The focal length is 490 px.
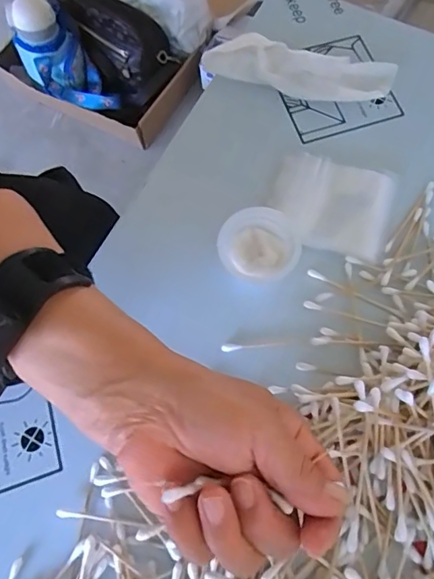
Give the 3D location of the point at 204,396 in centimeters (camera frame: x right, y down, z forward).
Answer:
(-0.5, 5.0, 24.0)

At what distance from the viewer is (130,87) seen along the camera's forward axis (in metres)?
0.896

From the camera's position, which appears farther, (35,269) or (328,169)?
(328,169)

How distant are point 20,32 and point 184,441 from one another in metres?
0.805

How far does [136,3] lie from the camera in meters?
0.830

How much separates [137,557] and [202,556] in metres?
0.081

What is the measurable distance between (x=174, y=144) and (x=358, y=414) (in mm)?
384

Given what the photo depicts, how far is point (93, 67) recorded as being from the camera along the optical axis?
0.877 m

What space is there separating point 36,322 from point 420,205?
268mm

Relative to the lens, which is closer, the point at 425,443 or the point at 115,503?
the point at 425,443

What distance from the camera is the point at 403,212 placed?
1.126ft

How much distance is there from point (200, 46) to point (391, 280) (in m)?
0.732

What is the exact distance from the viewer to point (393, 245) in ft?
1.111

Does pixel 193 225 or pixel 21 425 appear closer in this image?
pixel 21 425

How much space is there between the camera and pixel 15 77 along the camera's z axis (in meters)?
0.904

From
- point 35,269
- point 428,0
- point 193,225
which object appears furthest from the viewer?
point 193,225

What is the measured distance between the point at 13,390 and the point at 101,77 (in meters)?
0.724

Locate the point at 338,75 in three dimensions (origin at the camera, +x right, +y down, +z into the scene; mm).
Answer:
(98, -172, 368)

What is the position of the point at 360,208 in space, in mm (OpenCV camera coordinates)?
(105, -60, 342)

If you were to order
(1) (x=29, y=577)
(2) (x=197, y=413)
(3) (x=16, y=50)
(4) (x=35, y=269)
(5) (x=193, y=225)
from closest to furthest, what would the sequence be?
(2) (x=197, y=413) → (4) (x=35, y=269) → (1) (x=29, y=577) → (5) (x=193, y=225) → (3) (x=16, y=50)

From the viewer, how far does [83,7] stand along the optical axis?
84.2cm

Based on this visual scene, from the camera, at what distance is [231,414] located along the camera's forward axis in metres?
0.235

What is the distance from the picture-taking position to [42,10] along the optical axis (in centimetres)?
78.3
